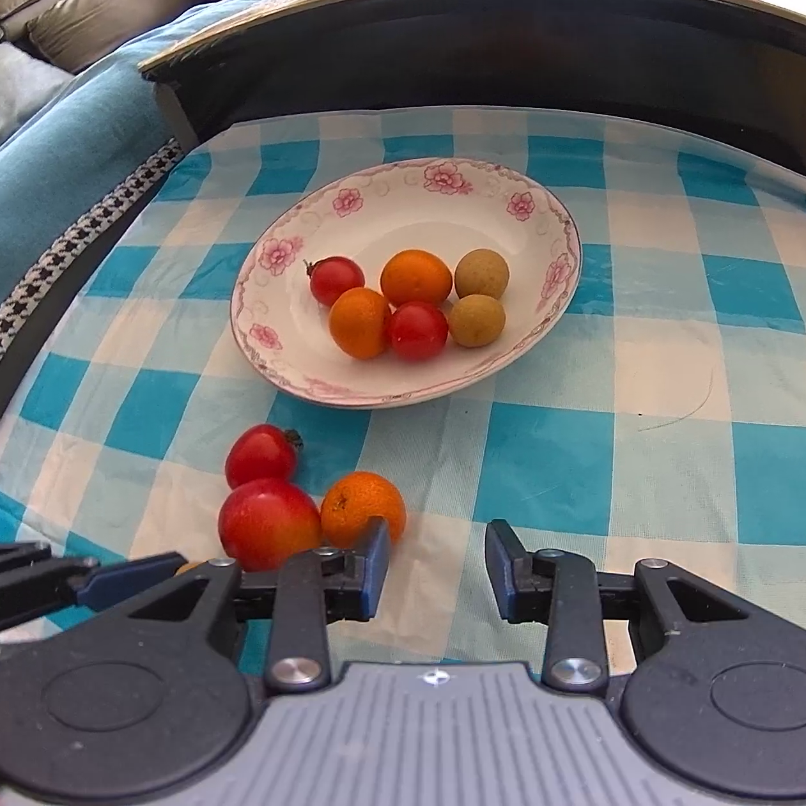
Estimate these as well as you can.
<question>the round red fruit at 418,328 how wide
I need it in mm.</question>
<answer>27 mm.</answer>
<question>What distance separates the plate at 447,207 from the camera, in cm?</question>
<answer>27.1 cm.</answer>
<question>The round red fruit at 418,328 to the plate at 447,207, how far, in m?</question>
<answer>0.111 m.</answer>
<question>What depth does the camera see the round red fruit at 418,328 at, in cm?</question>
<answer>20.6 cm.</answer>
